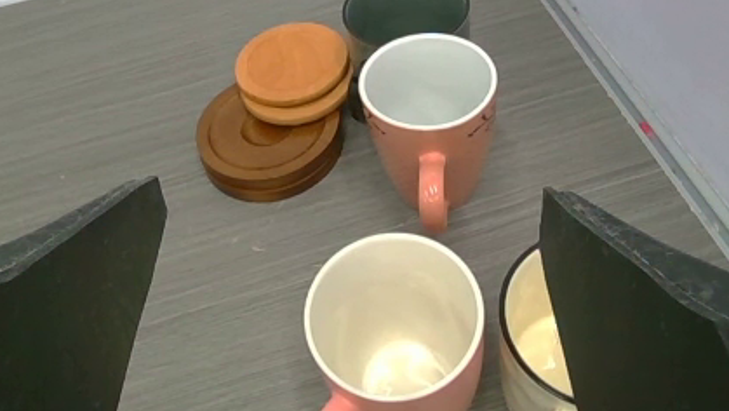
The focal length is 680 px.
In which direction and by how much should the end effector translate sideways to align with the pink mug near (394, 317)?
right 2.1 cm

In which lateral direction, left or right, does the beige mug near (536, 384) sit relative to the gripper?
right

How far ahead of the fingertips, along the gripper's axis, is the beige mug near (536, 384)?
1.9 cm

How far forward, along the gripper's axis, is the pink mug near (394, 317) from the tips of the jaws?
7.3 cm

